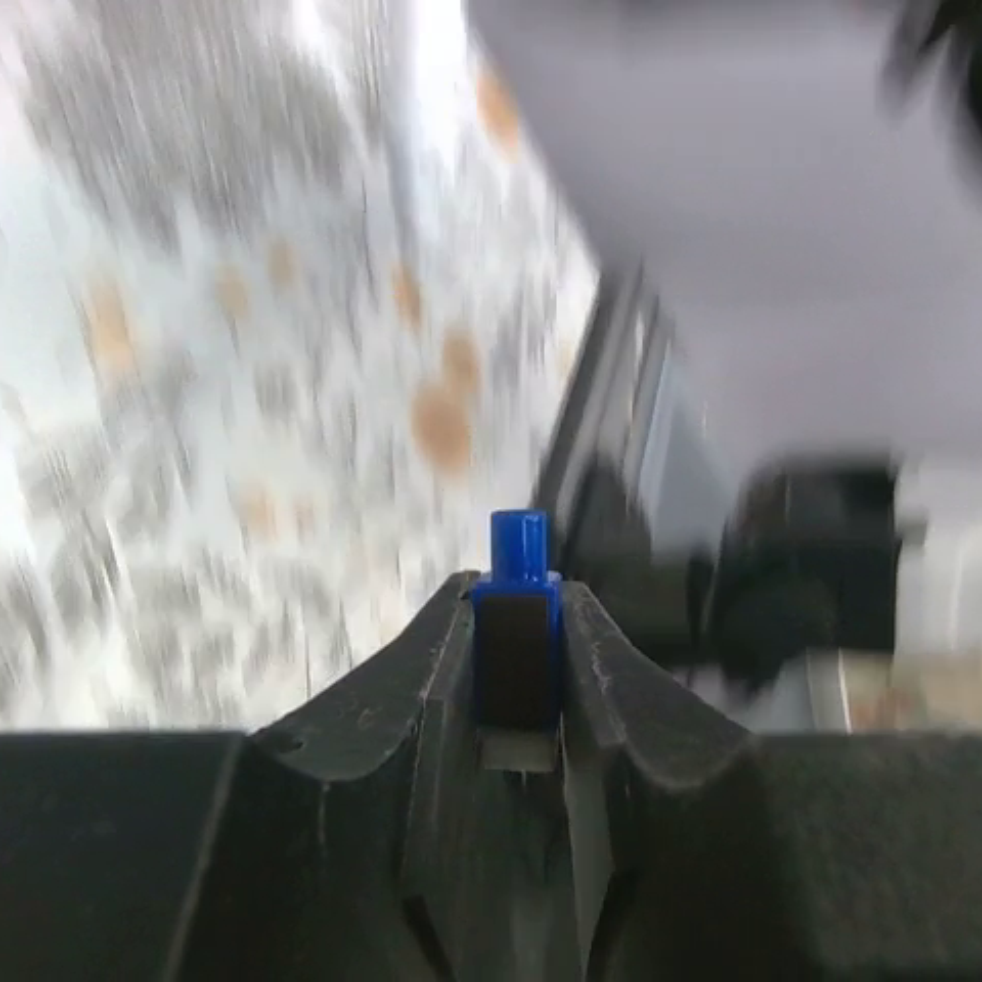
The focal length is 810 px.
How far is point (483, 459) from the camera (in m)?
0.36
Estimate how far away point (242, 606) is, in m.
0.23
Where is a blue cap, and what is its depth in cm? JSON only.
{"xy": [516, 530], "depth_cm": 12.9}
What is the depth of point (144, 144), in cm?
24.1
